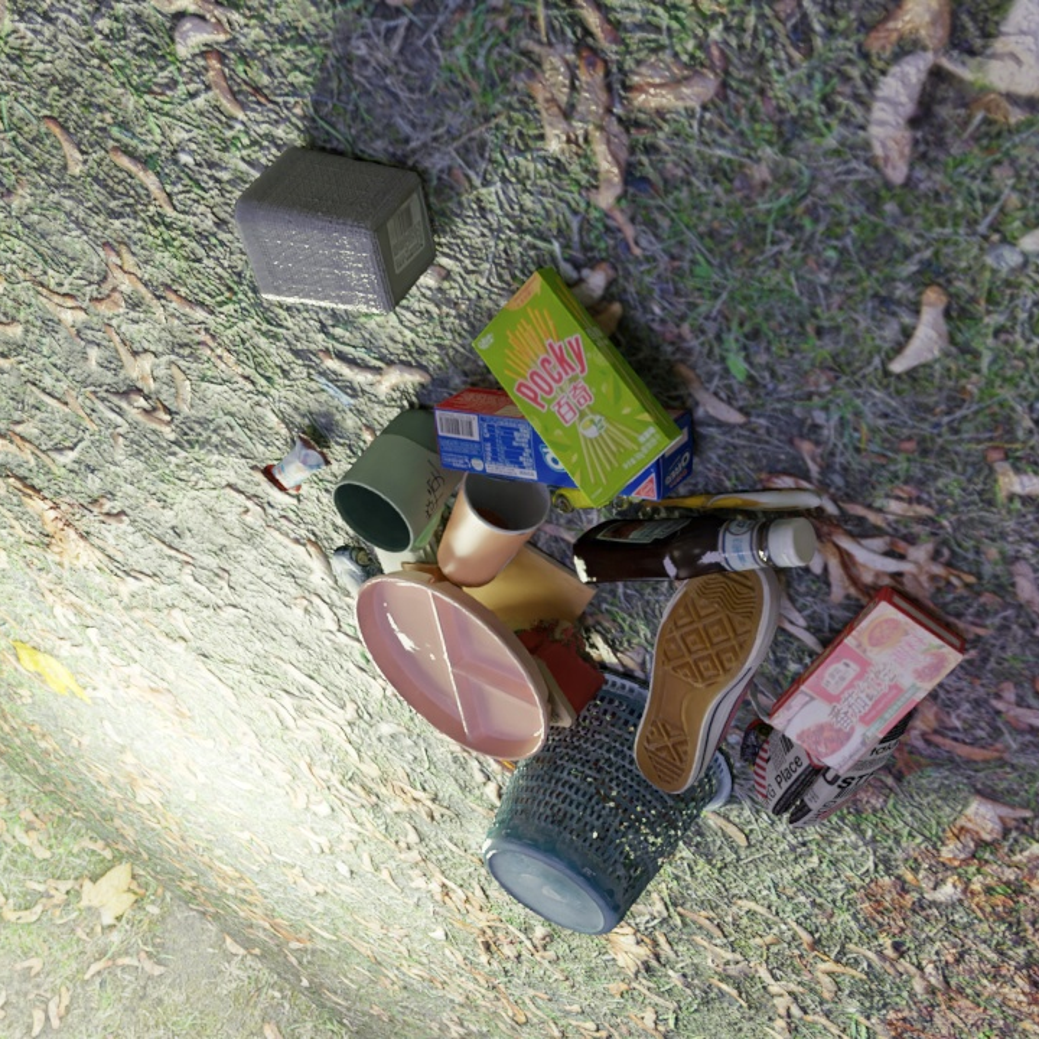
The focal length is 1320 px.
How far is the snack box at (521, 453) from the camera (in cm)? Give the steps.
Opposite edges: (435, 426), (693, 460)
Physical span ≈ 20.2 cm
Apparent span = √((693 − 435)² + (460 − 426)²) = 260 px
Depth = focal length × physical span ÷ apparent span = 1320 × 20.2 ÷ 260 = 102.6 cm
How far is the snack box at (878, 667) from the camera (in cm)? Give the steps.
Opposite edges: (935, 616), (805, 754)
Physical span ≈ 14.8 cm
Apparent span = √((935 − 805)² + (754 − 616)²) = 190 px
Depth = focal length × physical span ÷ apparent span = 1320 × 14.8 ÷ 190 = 102.8 cm
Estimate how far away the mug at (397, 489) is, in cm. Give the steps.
Opposite edges: (433, 413), (343, 521)
Physical span ≈ 12.2 cm
Apparent span = √((433 − 343)² + (521 − 413)²) = 141 px
Depth = focal length × physical span ÷ apparent span = 1320 × 12.2 ÷ 141 = 114.2 cm
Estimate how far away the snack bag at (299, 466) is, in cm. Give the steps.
Opposite edges: (267, 481), (319, 436)
Physical span ≈ 6.8 cm
Apparent span = √((319 − 267)² + (481 − 436)²) = 69 px
Depth = focal length × physical span ÷ apparent span = 1320 × 6.8 ÷ 69 = 130.1 cm
